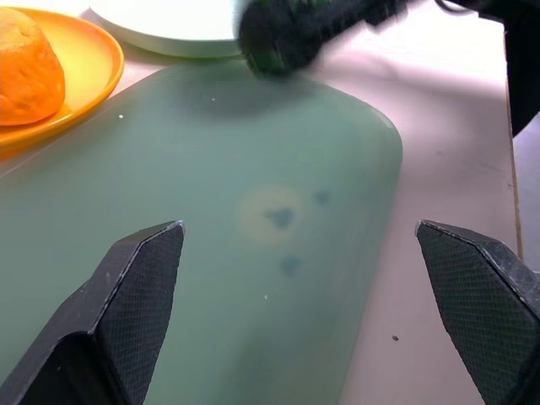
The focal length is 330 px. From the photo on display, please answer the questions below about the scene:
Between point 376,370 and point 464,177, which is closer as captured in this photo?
point 376,370

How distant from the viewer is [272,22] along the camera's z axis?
0.716 feet

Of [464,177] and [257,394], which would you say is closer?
[257,394]

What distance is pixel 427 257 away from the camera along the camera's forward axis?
95 millimetres

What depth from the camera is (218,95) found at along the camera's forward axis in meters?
0.27

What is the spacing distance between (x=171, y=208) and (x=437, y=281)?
0.14 meters

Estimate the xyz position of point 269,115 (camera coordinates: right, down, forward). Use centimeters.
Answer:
(0.0, -6.7, 25.3)

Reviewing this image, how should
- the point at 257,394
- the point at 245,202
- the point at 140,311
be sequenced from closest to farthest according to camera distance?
the point at 140,311
the point at 257,394
the point at 245,202

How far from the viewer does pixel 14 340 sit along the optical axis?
0.411ft

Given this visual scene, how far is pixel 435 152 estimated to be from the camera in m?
0.25

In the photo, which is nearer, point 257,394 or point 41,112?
point 257,394

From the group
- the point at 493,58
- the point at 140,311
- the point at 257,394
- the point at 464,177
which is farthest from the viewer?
the point at 493,58

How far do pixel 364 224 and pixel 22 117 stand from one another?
0.716ft

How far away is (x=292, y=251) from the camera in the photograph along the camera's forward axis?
173 millimetres

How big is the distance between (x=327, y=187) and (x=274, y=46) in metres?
0.10

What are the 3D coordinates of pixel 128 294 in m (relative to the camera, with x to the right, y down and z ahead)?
(-0.028, 0.018, 0.067)

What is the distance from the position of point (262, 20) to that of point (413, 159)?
142 millimetres

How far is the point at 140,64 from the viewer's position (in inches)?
11.20

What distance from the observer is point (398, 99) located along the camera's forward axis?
295mm

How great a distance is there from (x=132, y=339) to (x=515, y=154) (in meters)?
0.35

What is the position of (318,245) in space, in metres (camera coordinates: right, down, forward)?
(0.026, 0.022, 0.178)

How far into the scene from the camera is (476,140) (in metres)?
0.27

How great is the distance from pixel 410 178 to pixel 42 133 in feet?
0.76
